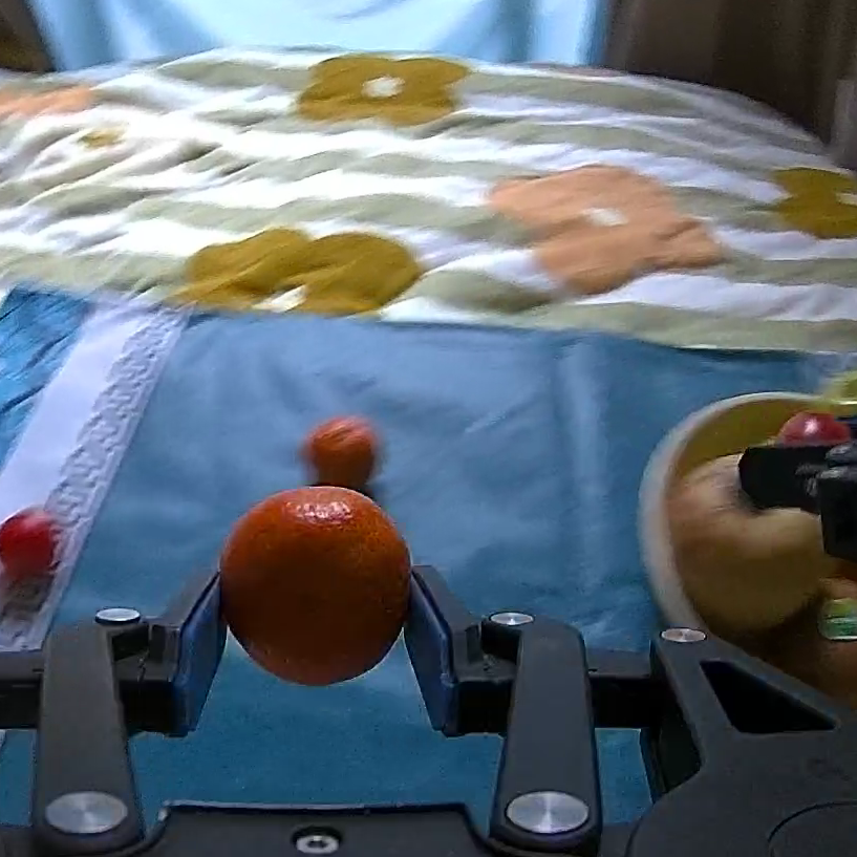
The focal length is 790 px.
### A gripper starting at the camera moves straight at a fixed speed. Which of the orange @ 316,571 or the red fruit @ 24,542 takes less time to reach?
A) the orange
B) the red fruit
A)

### Does a tool sliding straight from the red fruit @ 24,542 to the orange @ 316,571 move toward the image's right edge?
A) yes
B) no
A)

### Would the orange @ 316,571 need a longer hook than the red fruit @ 24,542 to pull it in to the camera?
A) no
B) yes
A)

### Would choosing the red fruit @ 24,542 be an error if the request was for whichever of the red fruit @ 24,542 and the orange @ 316,571 is further right in the image?
A) no
B) yes
B)

